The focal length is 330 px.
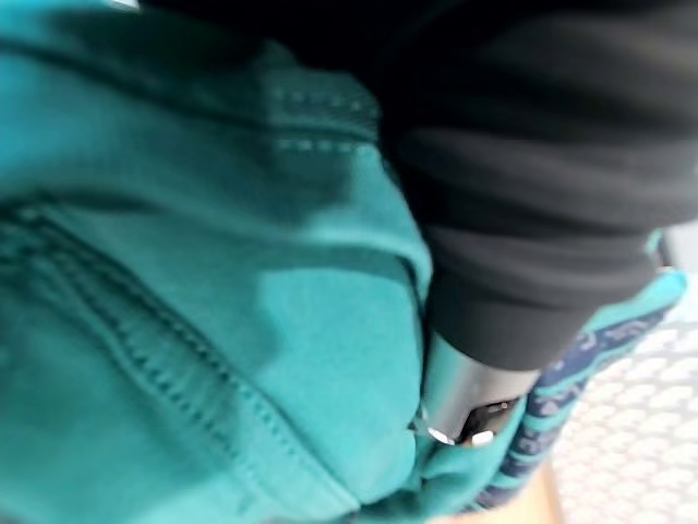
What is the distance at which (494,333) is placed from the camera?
0.072 m

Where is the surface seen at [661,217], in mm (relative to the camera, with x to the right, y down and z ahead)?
(56, -10, 61)

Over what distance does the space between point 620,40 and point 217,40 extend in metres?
0.065

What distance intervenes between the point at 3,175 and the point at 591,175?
0.095 metres

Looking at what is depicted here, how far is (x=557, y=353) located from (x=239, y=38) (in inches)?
3.68

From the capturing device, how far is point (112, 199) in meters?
0.055

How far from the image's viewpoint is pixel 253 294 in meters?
0.061

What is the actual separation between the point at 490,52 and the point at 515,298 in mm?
45

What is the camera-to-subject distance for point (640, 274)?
0.067 m

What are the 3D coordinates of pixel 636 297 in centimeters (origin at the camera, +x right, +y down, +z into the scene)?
(6.4, 0.6, 7.7)

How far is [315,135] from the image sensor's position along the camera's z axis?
6.3cm

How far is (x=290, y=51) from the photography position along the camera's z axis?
0.217 feet

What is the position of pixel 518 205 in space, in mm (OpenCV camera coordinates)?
(30, -12, 62)

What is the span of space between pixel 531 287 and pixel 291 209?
0.050 meters

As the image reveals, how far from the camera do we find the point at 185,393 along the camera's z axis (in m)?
0.057

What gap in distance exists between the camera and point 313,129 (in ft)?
0.206

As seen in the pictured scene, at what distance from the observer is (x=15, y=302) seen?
0.168 ft

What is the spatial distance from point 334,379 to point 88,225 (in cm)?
5.1
